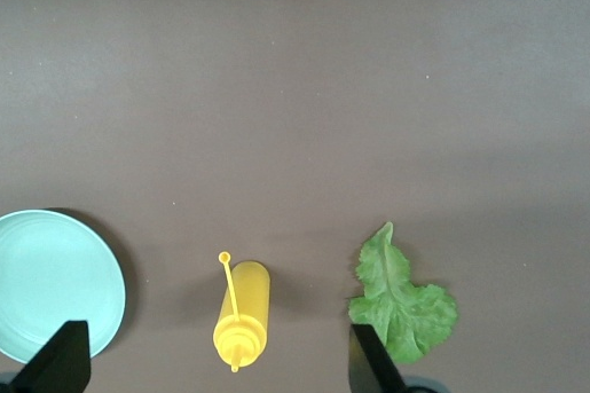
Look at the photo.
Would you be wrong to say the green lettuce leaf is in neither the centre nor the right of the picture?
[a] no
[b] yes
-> b
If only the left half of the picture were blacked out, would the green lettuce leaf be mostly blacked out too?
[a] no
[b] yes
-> a
